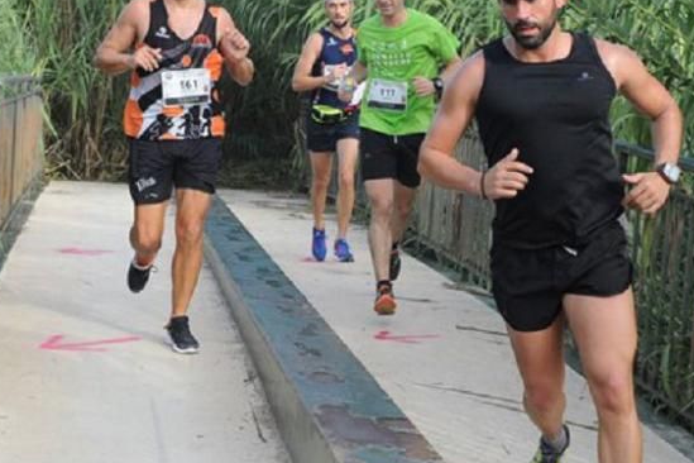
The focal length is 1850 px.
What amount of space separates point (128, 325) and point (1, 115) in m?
2.55

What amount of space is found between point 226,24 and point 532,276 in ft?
11.6

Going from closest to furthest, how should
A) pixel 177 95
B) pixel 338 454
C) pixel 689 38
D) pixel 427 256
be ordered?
pixel 338 454
pixel 689 38
pixel 177 95
pixel 427 256

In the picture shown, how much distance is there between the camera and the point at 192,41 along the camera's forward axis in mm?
8538

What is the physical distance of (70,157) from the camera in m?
18.5

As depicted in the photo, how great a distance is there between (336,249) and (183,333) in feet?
12.3

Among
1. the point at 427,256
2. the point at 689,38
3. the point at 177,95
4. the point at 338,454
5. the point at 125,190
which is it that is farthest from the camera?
the point at 125,190

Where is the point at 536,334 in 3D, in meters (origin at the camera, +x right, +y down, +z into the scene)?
(0.57, 0.31, 5.55)

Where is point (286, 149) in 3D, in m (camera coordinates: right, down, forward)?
(-0.62, -0.83, 18.94)

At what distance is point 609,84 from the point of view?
216 inches

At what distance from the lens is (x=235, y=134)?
1903 centimetres

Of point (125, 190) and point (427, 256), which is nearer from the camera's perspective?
point (427, 256)

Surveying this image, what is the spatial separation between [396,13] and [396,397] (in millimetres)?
3163

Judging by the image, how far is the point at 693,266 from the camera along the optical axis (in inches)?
295

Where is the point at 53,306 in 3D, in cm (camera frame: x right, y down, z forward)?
(-154, 40, 975)

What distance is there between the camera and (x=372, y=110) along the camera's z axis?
10.3 metres

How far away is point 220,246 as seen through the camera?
36.8 ft

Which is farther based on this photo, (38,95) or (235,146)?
(235,146)

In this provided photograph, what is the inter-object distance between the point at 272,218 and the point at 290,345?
7.87 metres

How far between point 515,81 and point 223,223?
24.0 ft

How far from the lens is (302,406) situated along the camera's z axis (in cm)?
644

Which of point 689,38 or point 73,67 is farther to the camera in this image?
point 73,67

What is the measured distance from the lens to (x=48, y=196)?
16.2 m
